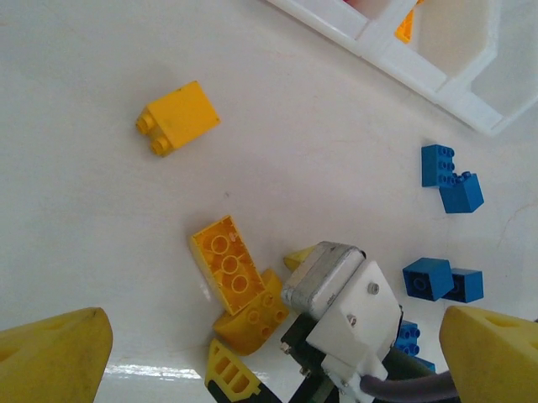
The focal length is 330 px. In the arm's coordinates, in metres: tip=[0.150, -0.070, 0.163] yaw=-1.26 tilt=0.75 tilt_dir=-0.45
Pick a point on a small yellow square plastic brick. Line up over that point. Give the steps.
Small yellow square plastic brick: pixel (178, 117)
Spot straight below the gripper: (151, 267)
Gap right in the picture: about 0.008 m
Gap up in the picture: about 0.095 m
Picture right, in the arm's axes = (cos(yaw), sin(yaw)) = (cos(-1.26), sin(-1.26)) = (0.306, -0.952)
Picture up, in the arm's axes = (-sin(yaw), cos(yaw)) = (0.952, 0.306)
Move = gap right * picture right + gap up * picture up = 0.008 * (0.306, -0.952) + 0.095 * (0.952, 0.306) = (0.093, 0.021) m
Goal = tip + move = (0.150, -0.070) + (0.093, 0.021) = (0.243, -0.049) m
Distance to move = sqrt(0.093^2 + 0.021^2) = 0.095 m
Lined up to begin with (within 0.02 m)? 0.095 >= 0.02, so no
